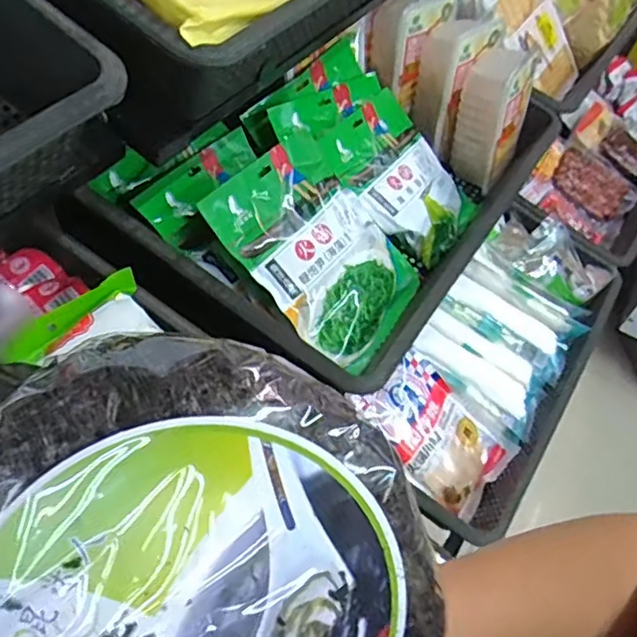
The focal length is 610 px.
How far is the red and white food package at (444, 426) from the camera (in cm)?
83.9
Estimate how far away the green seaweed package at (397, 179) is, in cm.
80.5
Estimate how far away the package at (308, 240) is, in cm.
64.4
